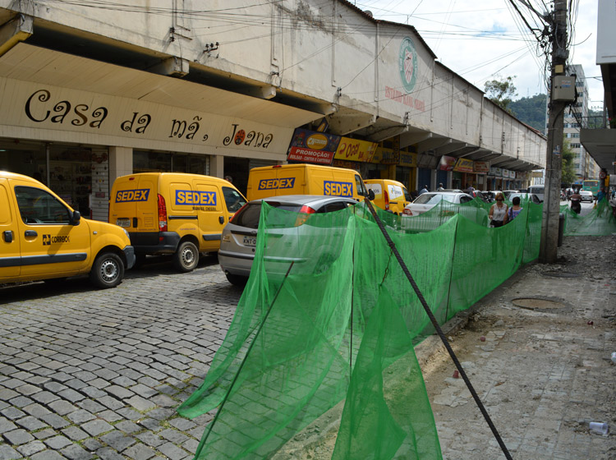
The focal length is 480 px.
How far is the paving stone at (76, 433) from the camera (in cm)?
332.5
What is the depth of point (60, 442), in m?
3.201
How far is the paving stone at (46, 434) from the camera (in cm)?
330.3
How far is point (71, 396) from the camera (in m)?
3.902
